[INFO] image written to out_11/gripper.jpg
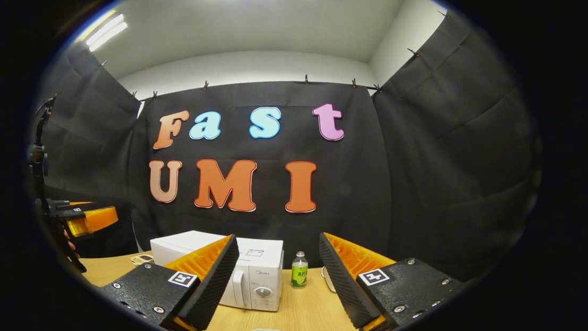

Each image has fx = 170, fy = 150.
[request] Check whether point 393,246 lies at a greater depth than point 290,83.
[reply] Nope.
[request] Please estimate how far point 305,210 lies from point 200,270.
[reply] Best guess: 782 mm.
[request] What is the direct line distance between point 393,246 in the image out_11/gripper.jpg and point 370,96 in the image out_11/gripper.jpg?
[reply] Around 1138 mm, point to point.
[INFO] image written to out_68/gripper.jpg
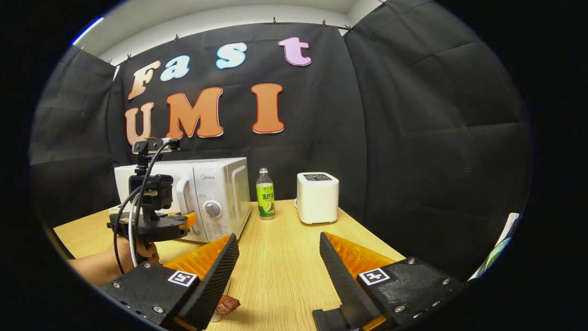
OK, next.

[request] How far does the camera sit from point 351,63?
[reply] Depth: 826 mm.
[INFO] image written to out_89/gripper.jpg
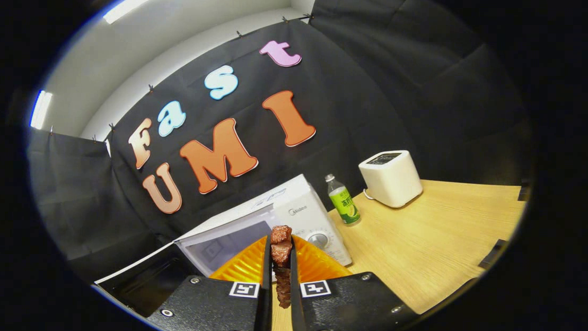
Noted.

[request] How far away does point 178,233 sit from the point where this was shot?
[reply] Its depth is about 733 mm.
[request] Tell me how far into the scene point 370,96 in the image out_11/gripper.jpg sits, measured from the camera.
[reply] I'd estimate 1059 mm.
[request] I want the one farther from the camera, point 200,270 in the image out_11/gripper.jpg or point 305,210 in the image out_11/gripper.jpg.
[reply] Point 305,210 in the image out_11/gripper.jpg, by depth.
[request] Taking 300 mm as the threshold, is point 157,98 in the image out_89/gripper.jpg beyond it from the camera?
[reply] Yep.
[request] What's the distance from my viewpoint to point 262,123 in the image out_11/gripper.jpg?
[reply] It's 940 mm away.
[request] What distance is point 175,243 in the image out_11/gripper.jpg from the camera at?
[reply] The camera is 410 mm from point 175,243 in the image out_11/gripper.jpg.
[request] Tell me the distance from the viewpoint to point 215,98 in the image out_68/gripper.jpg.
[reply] It's 760 mm away.
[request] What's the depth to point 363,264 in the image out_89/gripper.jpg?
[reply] About 305 mm from the camera.
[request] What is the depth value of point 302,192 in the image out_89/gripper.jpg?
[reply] I'd say 300 mm.
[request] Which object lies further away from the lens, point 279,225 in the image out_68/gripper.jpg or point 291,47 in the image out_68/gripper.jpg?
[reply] Looks like point 291,47 in the image out_68/gripper.jpg.
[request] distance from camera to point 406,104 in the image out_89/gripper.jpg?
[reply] Around 668 mm.
